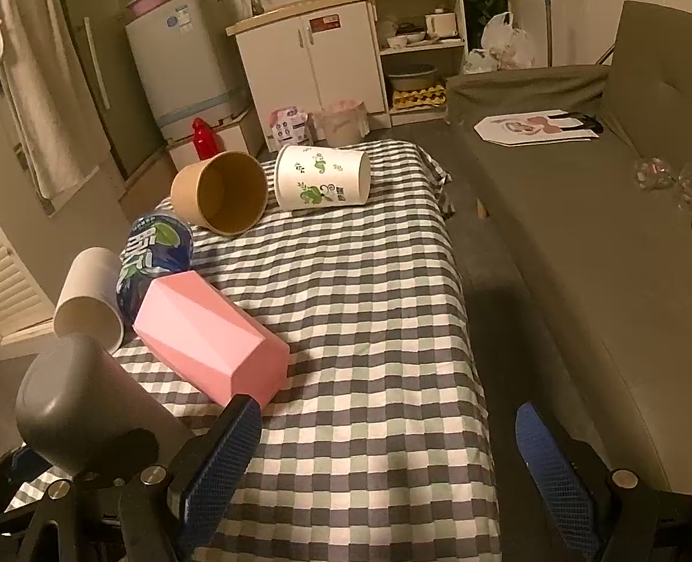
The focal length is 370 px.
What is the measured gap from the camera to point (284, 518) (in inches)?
6.29

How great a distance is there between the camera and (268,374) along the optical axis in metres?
0.207

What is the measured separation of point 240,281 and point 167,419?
160 millimetres

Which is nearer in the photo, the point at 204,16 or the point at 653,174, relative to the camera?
the point at 653,174

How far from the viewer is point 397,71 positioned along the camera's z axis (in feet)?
6.052

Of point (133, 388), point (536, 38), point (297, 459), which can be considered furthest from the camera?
point (536, 38)

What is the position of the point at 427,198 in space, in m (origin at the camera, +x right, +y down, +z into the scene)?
(0.079, -0.082, 0.352)

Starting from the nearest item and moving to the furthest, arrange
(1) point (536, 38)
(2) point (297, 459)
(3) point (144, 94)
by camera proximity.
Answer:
1. (2) point (297, 459)
2. (1) point (536, 38)
3. (3) point (144, 94)

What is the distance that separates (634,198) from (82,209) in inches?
70.61

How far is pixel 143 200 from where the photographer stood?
1678mm

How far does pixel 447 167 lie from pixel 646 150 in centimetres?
85.6

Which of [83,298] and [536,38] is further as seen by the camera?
[536,38]

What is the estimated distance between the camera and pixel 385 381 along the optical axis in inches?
8.12

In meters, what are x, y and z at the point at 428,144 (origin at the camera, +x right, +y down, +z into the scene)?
(0.381, -0.660, 1.656)

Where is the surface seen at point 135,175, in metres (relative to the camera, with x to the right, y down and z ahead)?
(-1.101, -0.548, 1.634)

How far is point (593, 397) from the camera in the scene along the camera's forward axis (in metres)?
0.418

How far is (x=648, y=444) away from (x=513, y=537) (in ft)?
1.031

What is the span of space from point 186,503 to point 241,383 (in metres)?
0.130

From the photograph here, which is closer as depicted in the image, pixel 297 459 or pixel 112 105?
pixel 297 459

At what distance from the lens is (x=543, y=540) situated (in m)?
0.445

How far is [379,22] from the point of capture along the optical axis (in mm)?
1698

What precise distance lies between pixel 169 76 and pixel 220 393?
203.1 centimetres

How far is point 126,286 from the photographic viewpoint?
0.827ft
